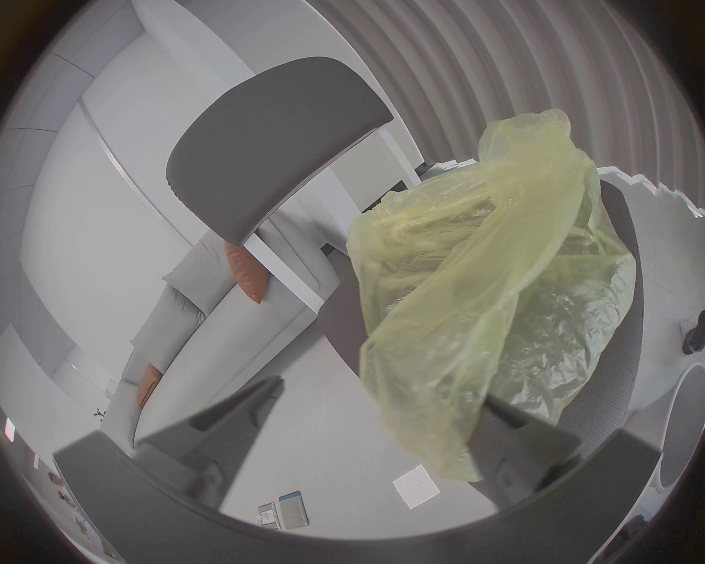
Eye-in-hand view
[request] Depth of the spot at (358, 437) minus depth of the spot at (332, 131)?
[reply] roughly 10.0 inches
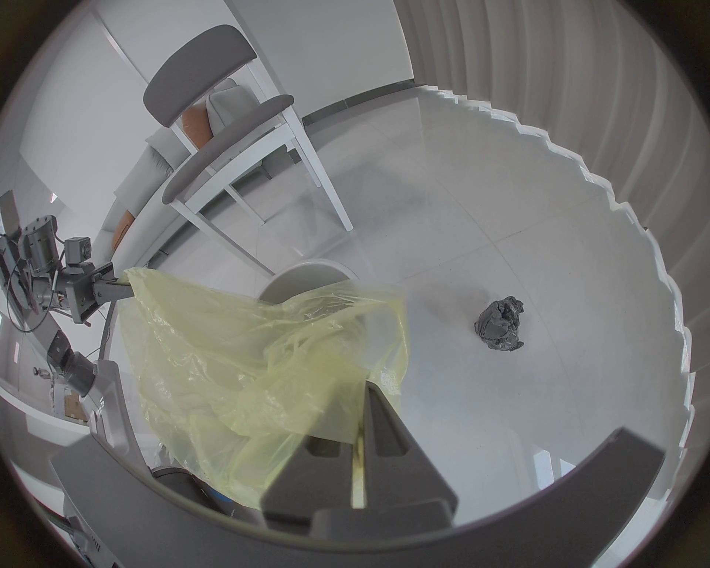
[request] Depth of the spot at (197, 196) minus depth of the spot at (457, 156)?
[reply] roughly -12.3 inches
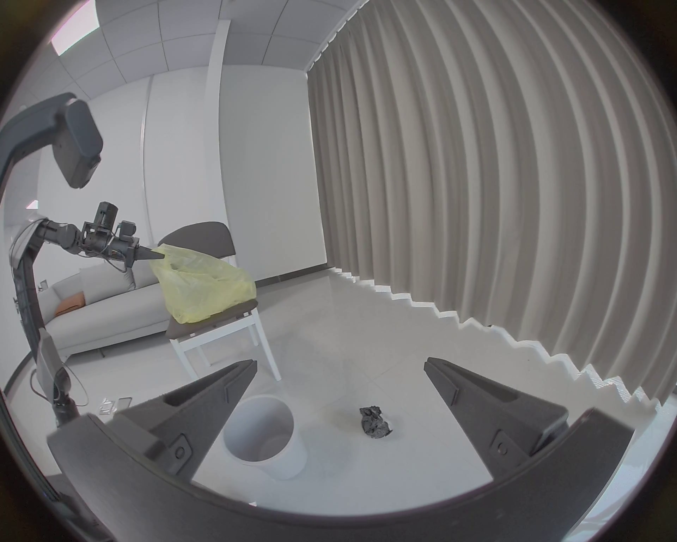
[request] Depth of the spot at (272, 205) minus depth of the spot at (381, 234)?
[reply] roughly 19.3 inches
